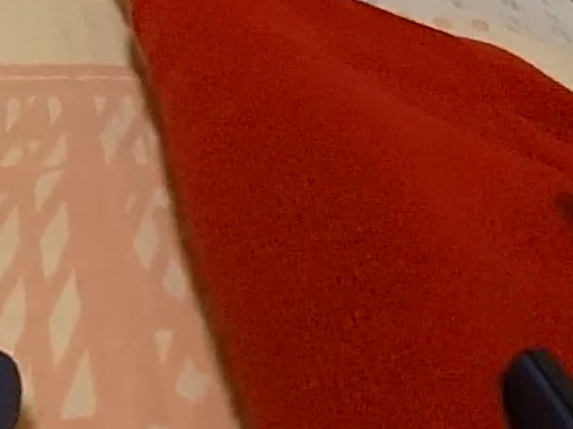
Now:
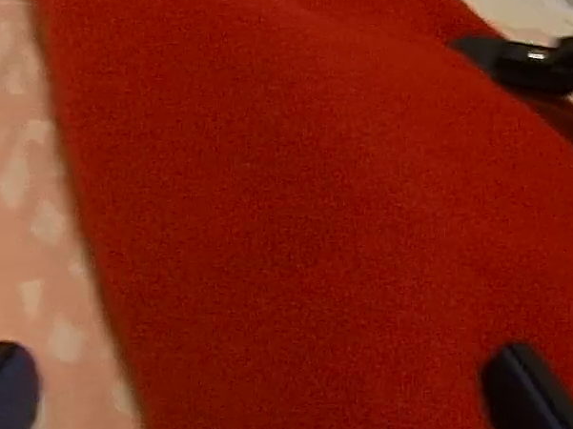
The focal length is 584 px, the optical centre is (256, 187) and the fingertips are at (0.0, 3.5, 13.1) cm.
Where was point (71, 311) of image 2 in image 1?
[197, 357]
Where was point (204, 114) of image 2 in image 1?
[302, 187]
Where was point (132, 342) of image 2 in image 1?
[245, 384]
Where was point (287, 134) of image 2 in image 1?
[370, 203]
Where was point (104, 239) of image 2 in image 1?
[222, 296]
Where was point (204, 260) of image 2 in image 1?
[302, 314]
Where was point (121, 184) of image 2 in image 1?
[234, 248]
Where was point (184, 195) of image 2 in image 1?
[285, 258]
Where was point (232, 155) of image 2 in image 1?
[324, 221]
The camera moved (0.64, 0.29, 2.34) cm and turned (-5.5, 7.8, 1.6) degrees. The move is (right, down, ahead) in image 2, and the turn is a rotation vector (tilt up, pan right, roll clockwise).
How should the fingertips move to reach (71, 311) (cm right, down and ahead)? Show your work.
In image 1: (197, 357)
Lens distortion: too large to triangulate
Estimated depth ≈ 12.1 cm
Right of the camera ≈ -4.0 cm
Down from the camera ≈ 2.7 cm
Offset = (right, down, depth) - fingertips = (-4.0, 2.7, 12.1) - (0.0, 3.5, 13.1) = (-4.0, -0.8, -1.0) cm
Would closing now pinch that exact spot? maybe
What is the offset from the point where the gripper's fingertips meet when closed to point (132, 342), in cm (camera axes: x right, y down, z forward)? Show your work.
In image 1: (245, 384)
Lens distortion: too large to triangulate
Estimated depth ≈ 11.5 cm
Right of the camera ≈ -2.6 cm
Down from the camera ≈ 3.2 cm
Offset = (right, down, depth) - fingertips = (-2.6, 3.2, 11.5) - (0.0, 3.5, 13.1) = (-2.6, -0.3, -1.6) cm
Would closing now pinch that exact spot? maybe
